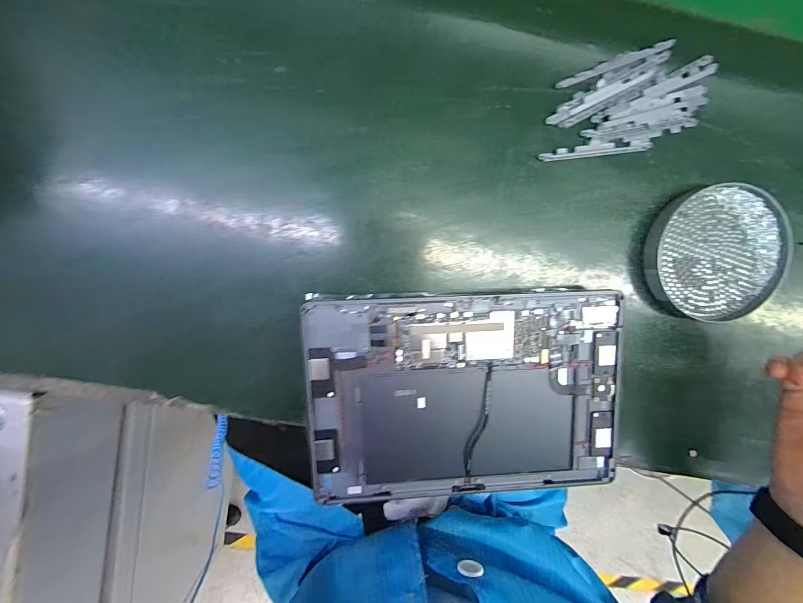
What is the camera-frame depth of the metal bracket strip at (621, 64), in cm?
27.7
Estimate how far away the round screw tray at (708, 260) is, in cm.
30.2
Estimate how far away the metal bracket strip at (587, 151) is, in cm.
28.9
